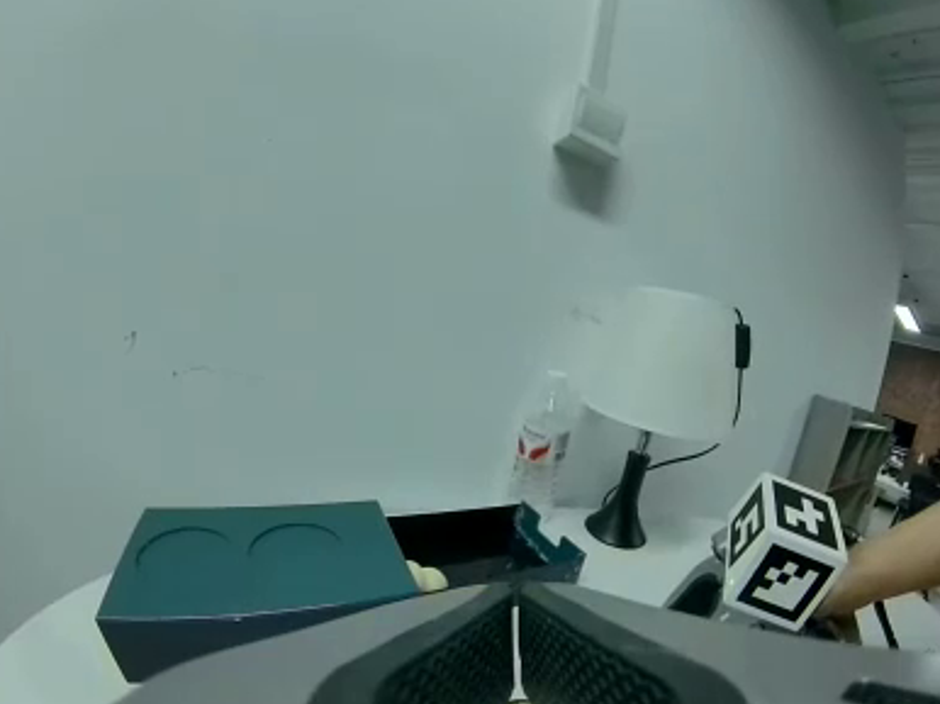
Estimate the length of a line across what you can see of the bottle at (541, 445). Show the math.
Physical span ≈ 18.9 cm
Endpoints: (528, 501), (559, 371)
Apparent span = √((559 − 528)² + (501 − 371)²) = 134 px
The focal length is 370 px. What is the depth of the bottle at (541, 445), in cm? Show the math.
Depth = focal length × physical span ÷ apparent span = 370 × 18.9 ÷ 134 = 52.2 cm
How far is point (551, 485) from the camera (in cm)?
51.9
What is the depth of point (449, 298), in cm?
44.5
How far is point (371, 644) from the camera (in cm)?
7.1
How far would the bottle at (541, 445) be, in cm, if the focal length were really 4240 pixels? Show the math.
Depth = focal length × physical span ÷ apparent span = 4240 × 18.9 ÷ 134 = 598.0 cm
